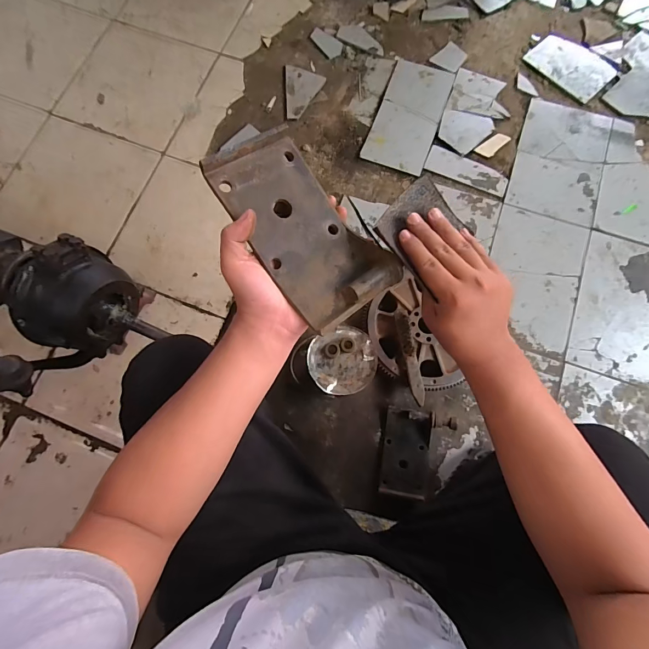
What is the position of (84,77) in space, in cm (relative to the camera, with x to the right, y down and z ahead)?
(-69.5, -71.5, 100.6)

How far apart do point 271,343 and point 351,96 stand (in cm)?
98.0

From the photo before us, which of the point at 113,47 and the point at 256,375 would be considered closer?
the point at 256,375

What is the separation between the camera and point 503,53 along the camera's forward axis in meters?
1.047

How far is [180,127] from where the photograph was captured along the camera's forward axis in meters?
1.016

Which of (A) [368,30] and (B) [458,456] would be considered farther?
(A) [368,30]

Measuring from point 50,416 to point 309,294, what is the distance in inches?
33.58

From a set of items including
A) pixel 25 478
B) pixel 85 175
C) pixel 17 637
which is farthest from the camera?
pixel 85 175

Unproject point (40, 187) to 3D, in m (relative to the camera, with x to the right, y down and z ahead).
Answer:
(-0.792, -0.382, 0.972)

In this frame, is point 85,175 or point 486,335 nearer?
point 486,335

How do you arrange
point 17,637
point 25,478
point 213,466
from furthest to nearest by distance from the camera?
point 25,478 → point 213,466 → point 17,637

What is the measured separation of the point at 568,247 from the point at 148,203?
3.814ft

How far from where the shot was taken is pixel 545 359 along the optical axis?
34.97 inches

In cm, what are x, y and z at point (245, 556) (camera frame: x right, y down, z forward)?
(-9.0, 26.4, 39.7)

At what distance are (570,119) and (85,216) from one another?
1.409 m

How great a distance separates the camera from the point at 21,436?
85.4 centimetres

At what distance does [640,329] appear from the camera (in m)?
0.887

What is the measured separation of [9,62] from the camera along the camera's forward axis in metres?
1.009

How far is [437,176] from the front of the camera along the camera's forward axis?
0.993 metres

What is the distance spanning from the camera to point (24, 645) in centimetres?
18.7

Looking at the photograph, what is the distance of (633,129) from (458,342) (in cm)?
113.2

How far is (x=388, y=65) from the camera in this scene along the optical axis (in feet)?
3.430

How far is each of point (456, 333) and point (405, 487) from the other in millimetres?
580
